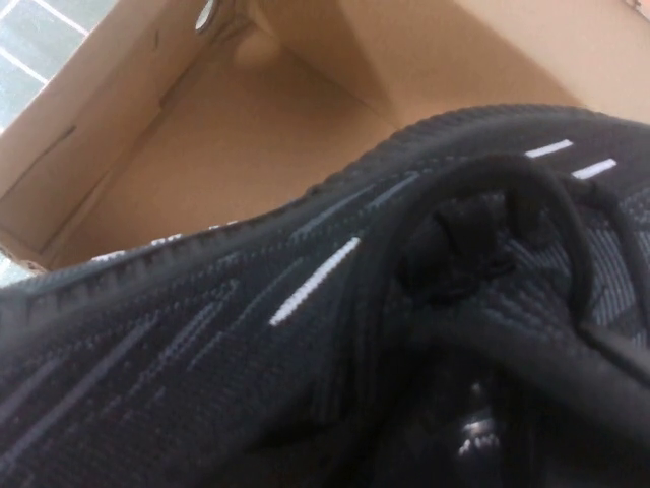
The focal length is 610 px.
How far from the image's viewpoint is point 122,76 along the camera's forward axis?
1.038 feet

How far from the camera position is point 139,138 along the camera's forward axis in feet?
1.309

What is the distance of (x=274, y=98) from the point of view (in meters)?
0.425

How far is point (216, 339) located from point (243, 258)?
0.012 meters

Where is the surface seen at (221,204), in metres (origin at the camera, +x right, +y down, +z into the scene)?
(-0.067, -0.035, 0.408)

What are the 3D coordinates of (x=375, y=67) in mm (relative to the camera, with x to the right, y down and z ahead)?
(33, -118, 386)

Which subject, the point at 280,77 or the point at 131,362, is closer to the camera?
the point at 131,362

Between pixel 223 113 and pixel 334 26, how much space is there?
96 millimetres

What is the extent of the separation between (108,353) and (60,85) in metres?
0.240

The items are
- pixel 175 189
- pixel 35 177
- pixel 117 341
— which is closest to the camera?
pixel 117 341

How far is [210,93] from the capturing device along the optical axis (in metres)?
0.417

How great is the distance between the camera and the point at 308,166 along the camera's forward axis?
423 millimetres

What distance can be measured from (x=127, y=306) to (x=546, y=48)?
1.026 feet

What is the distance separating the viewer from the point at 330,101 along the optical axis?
1.406 ft

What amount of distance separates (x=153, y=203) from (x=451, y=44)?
0.206 m

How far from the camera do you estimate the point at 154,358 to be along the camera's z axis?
3.25 inches

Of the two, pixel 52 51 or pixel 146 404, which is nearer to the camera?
pixel 146 404

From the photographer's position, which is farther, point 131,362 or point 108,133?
point 108,133

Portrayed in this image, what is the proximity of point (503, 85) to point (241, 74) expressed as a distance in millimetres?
178

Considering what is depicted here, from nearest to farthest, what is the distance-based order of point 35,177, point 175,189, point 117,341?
point 117,341
point 35,177
point 175,189

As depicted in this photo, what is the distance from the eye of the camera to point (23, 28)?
40.9 centimetres

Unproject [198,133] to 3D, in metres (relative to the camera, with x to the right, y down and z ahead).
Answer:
(-0.083, -0.082, 0.412)

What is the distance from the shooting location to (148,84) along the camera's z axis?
1.175 feet
